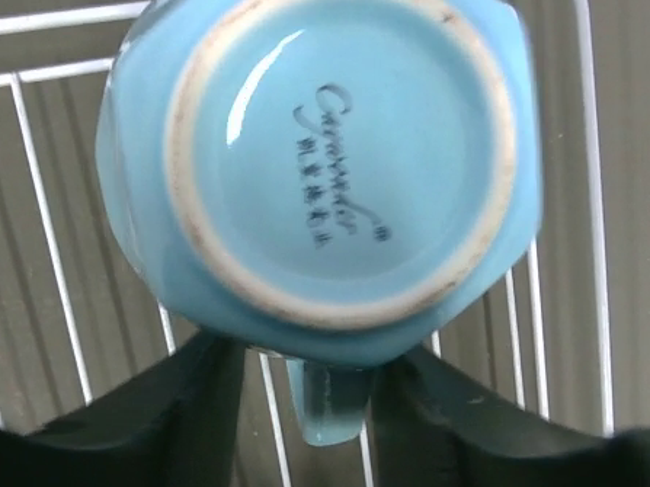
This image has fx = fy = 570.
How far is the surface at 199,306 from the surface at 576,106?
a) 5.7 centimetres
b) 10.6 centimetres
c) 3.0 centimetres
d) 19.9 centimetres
d)
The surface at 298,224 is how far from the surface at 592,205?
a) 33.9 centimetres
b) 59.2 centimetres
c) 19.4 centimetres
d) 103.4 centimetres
c)
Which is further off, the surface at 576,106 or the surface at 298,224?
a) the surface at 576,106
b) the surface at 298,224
a)
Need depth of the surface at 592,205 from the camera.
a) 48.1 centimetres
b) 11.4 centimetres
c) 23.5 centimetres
c)
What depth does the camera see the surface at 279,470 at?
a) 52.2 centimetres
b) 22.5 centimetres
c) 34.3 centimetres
b)
